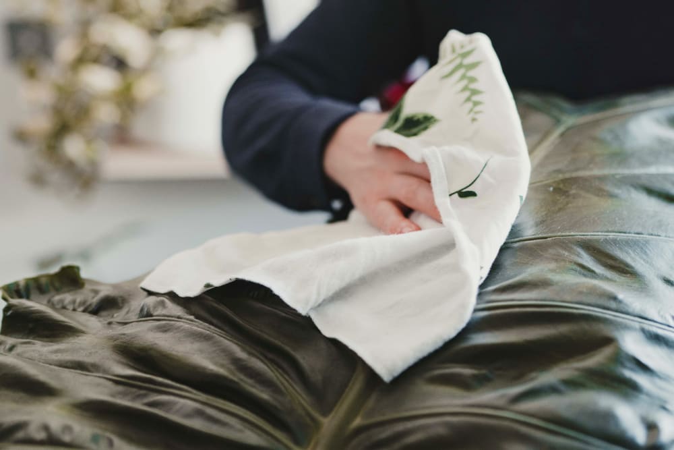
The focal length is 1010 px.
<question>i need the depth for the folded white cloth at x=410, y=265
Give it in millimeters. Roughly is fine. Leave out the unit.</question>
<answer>807</answer>
